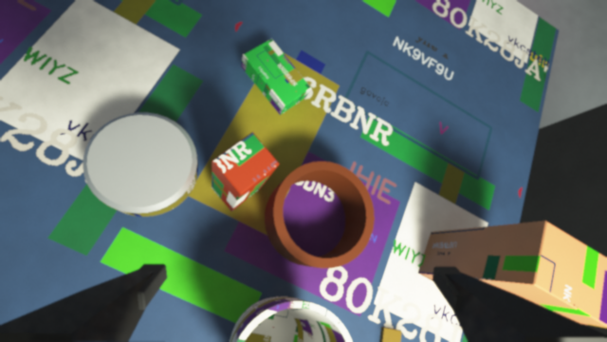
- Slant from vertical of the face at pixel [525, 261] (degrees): 0
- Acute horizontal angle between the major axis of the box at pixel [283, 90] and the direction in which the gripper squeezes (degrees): 49
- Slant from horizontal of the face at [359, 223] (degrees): 90
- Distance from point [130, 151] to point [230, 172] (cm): 10.2
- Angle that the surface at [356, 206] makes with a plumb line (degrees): 0
